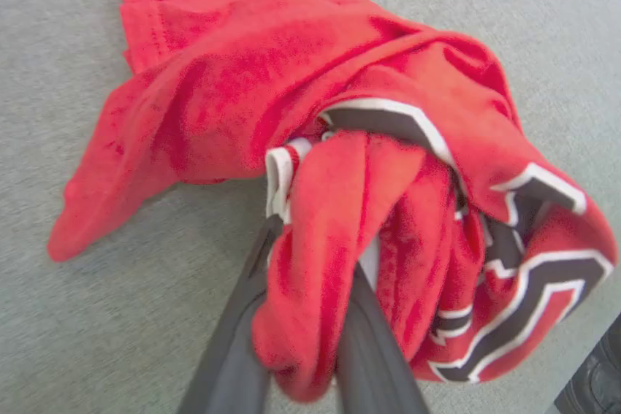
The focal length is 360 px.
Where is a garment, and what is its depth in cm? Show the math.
Position in the image: (261, 96)
Edges: (93, 135), (611, 270)
Size in the image = √((611 − 93)² + (270 − 135)²) = 535 px
Real size ≈ 19.9 cm
Distance from the camera = focal length × real size / size in the image = 360 × 19.9 / 535 = 13.4 cm
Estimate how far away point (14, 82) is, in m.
0.17
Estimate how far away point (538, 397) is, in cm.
22.7
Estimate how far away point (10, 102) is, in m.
0.16
